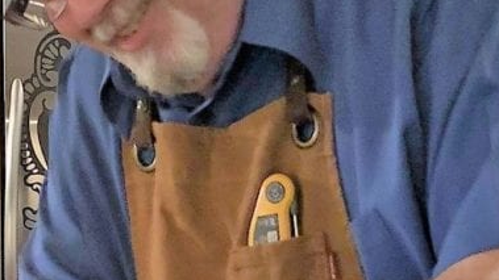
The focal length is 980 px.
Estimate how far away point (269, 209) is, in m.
0.764
